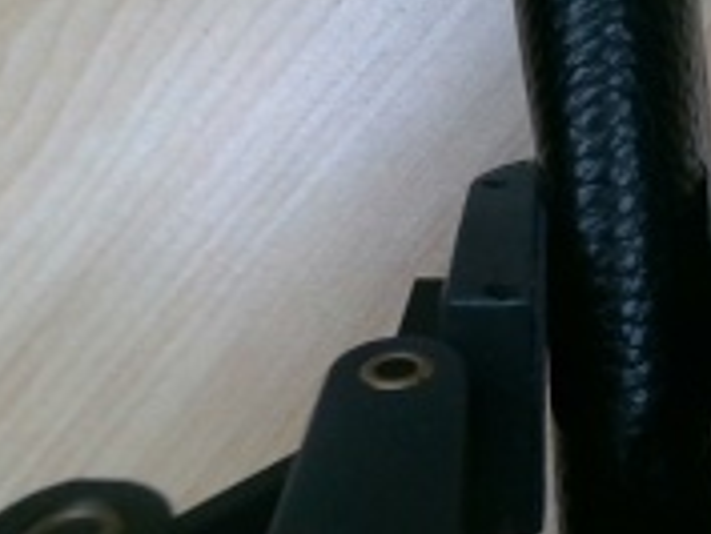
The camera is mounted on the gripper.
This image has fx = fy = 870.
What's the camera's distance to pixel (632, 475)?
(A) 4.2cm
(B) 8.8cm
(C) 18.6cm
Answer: (B)
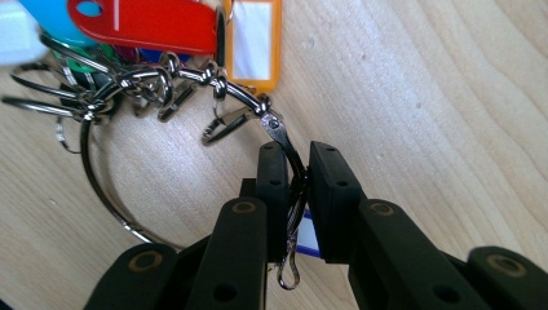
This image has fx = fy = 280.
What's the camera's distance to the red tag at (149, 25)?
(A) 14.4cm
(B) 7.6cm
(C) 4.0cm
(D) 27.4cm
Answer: (B)
